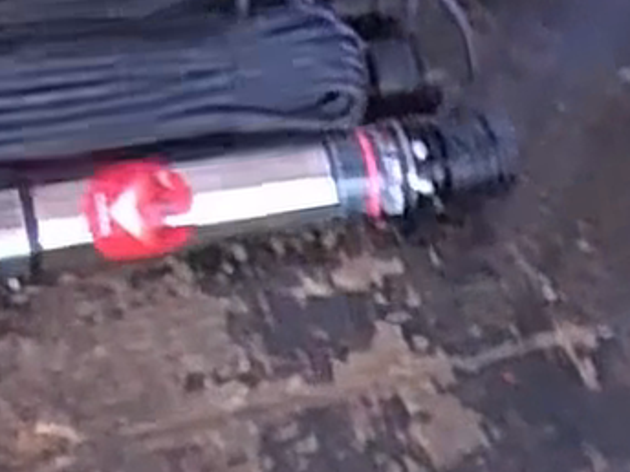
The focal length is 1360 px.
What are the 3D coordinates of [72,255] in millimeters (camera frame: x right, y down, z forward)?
(-140, 11, 785)

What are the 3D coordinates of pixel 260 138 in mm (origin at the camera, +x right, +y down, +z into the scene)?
(-33, -60, 829)

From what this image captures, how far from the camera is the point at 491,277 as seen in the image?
87.1 cm

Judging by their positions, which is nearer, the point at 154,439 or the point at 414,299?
the point at 154,439

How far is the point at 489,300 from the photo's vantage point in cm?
86.1

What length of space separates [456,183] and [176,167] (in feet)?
0.585

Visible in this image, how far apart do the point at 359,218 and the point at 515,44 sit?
220 millimetres

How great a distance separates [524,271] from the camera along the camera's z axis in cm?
87.6

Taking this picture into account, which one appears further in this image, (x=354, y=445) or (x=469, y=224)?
(x=469, y=224)

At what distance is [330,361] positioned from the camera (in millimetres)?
801

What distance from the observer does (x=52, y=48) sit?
80.2cm

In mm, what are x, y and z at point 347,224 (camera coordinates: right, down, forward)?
(20, -8, 861)

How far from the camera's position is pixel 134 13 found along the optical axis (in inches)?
32.44

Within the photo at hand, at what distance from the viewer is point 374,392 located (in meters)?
0.791

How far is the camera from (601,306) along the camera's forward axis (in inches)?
33.94

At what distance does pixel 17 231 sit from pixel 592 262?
369mm

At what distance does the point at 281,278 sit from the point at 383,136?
108 mm

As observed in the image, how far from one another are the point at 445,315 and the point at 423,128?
4.55 inches

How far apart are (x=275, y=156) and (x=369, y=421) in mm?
168

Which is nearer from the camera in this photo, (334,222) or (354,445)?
(354,445)

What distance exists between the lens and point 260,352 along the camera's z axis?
2.627 feet
